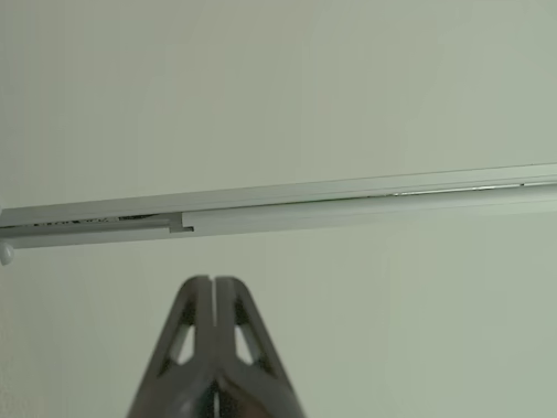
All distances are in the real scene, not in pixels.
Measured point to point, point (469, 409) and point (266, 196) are 0.609m apart.
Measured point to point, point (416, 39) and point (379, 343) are 0.488m apart.
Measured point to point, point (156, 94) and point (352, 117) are 0.255m apart.
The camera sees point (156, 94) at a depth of 0.674m.
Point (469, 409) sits 1.029m from the camera.
